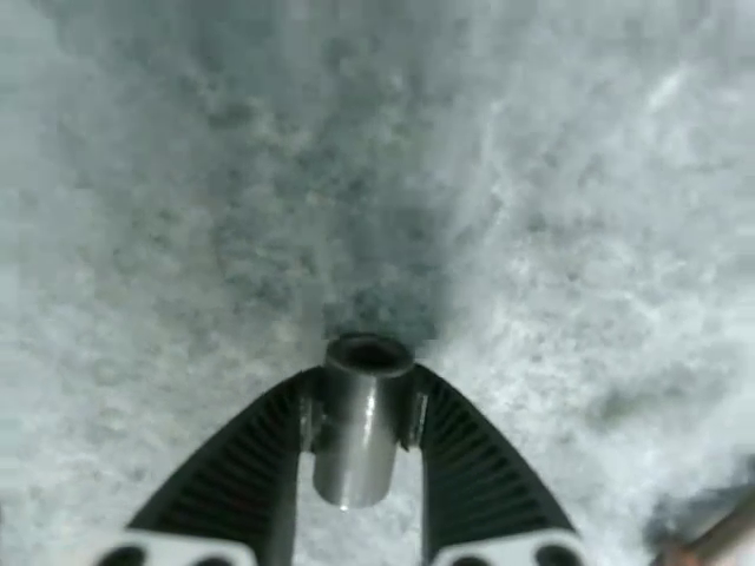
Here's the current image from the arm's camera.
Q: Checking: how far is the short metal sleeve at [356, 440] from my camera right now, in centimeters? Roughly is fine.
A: around 11 cm
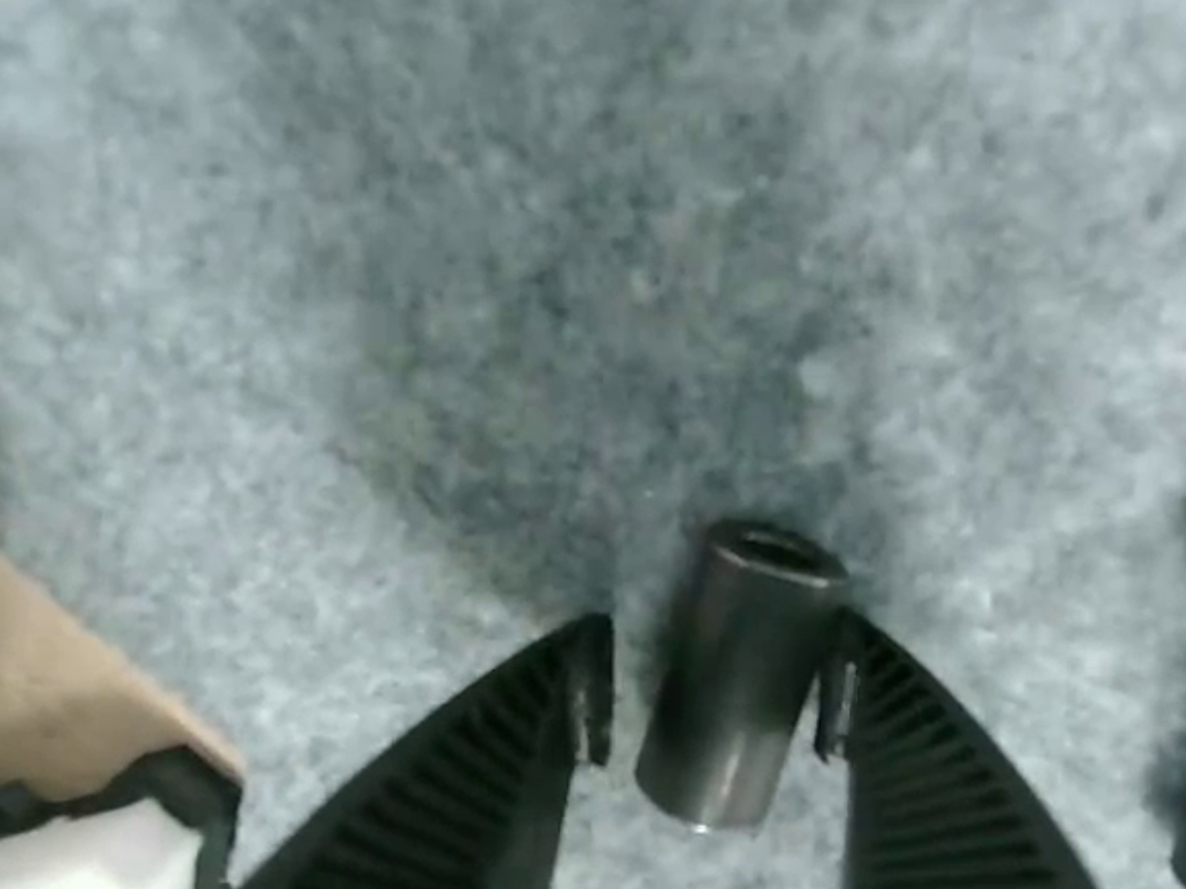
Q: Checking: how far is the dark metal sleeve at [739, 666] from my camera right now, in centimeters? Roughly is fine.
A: around 11 cm
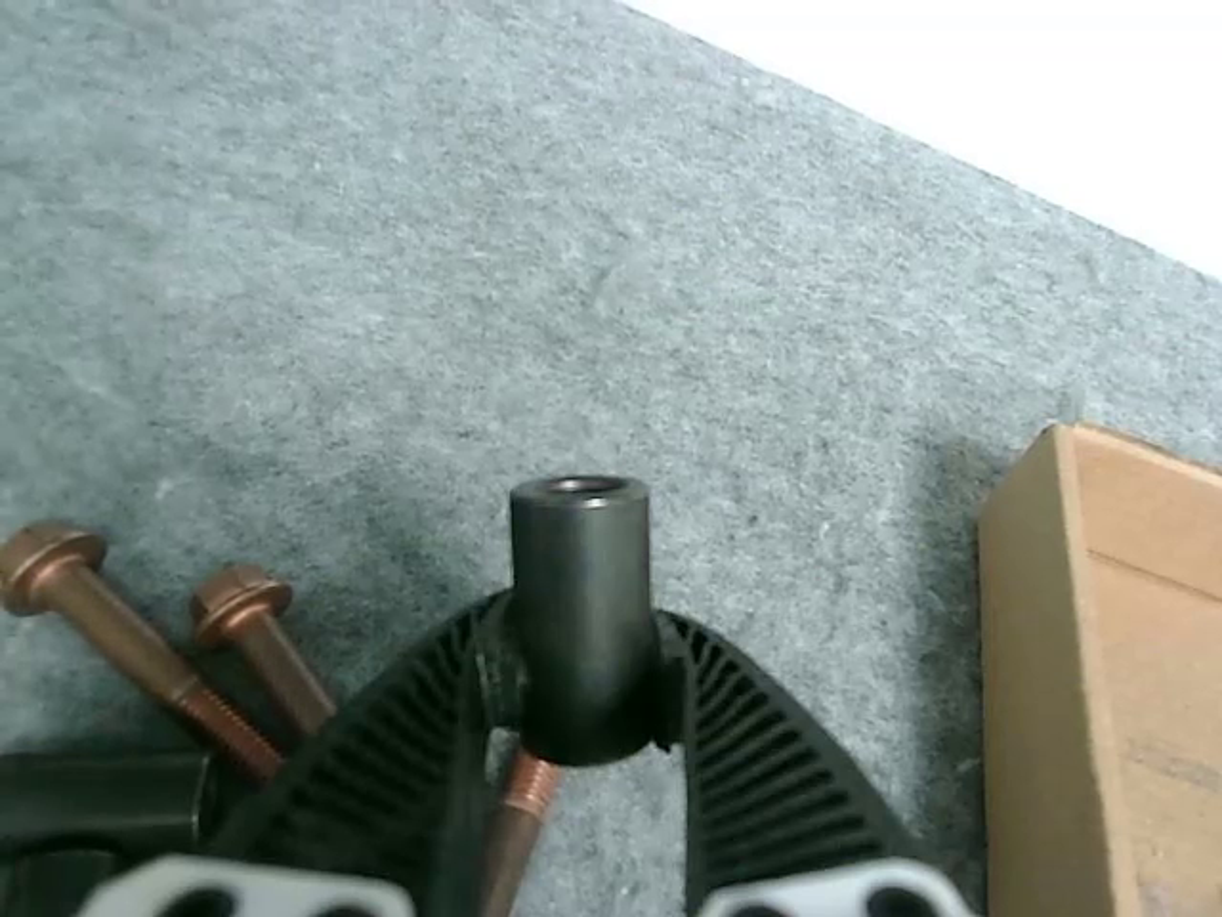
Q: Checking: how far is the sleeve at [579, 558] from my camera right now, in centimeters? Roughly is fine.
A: around 11 cm
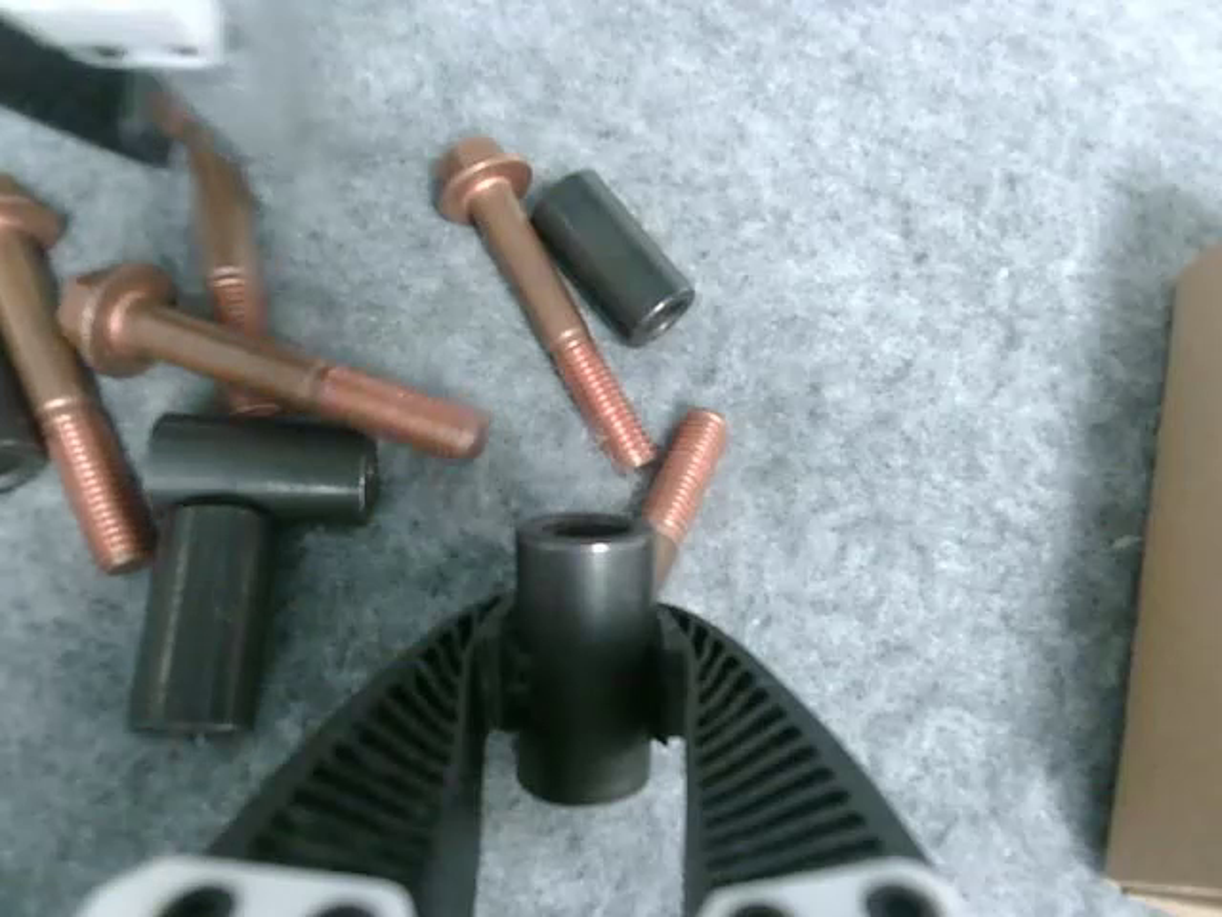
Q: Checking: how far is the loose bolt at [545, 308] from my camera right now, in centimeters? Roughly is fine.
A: around 17 cm
